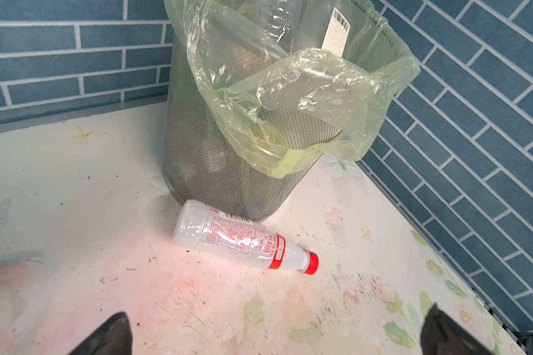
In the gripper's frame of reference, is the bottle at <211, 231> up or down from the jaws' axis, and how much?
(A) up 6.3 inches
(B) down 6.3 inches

B

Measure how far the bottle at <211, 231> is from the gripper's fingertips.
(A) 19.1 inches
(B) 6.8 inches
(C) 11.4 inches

C

